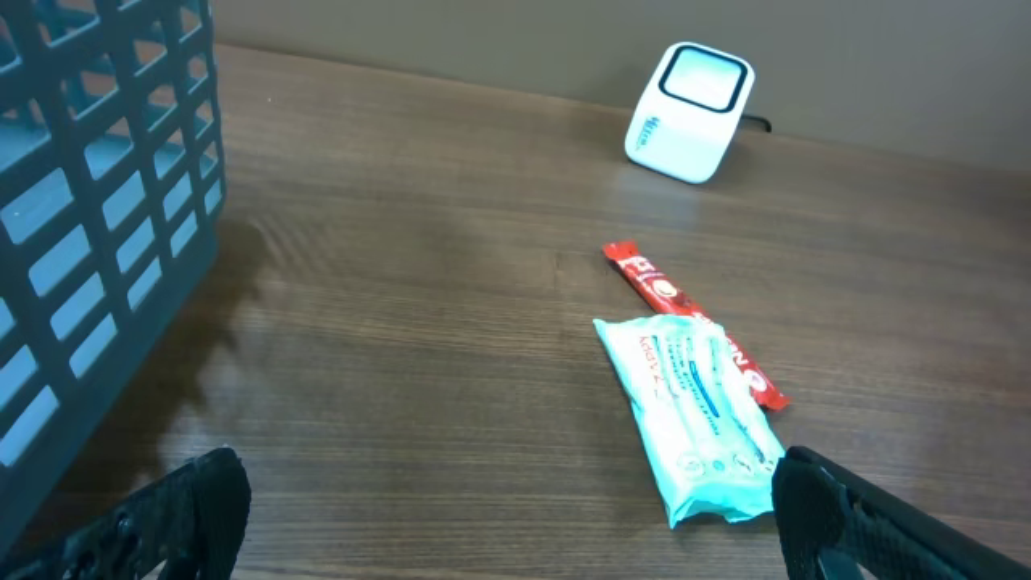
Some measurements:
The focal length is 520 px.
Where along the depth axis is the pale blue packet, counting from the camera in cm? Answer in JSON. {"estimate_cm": 25.3}
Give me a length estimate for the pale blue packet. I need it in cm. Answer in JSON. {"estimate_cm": 11.6}
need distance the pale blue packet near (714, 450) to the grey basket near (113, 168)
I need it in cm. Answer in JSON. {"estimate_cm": 28.0}
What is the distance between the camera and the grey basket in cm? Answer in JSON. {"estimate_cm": 19.0}
